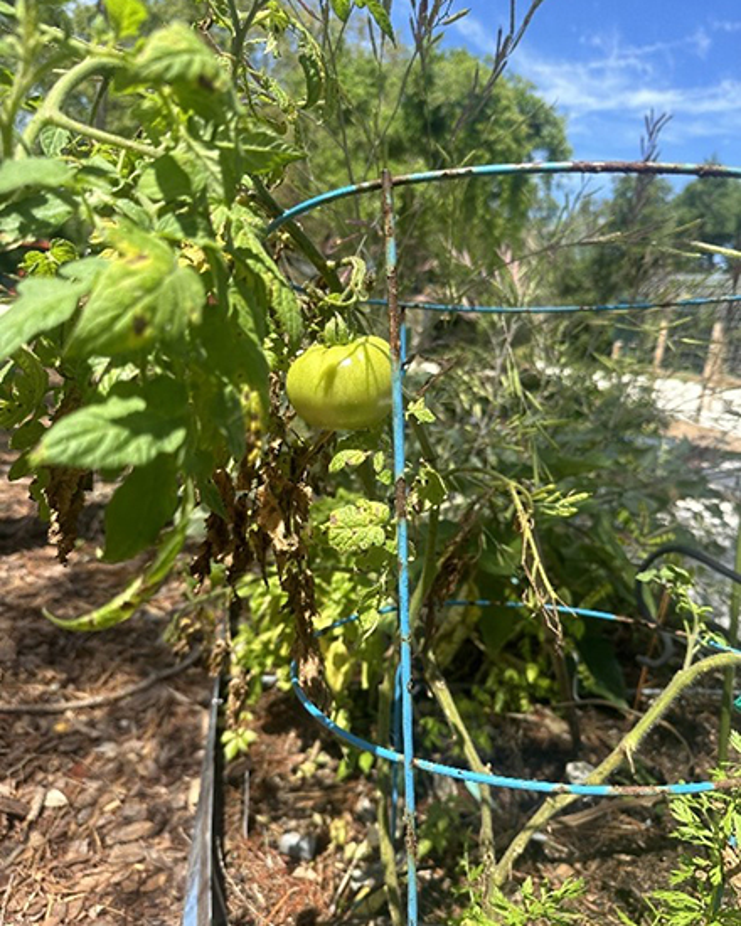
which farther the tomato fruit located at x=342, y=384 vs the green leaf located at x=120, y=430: the tomato fruit
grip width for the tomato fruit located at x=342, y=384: 7.3 cm
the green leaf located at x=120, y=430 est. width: 3.5 cm
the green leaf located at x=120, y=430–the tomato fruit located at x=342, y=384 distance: 26.4 cm
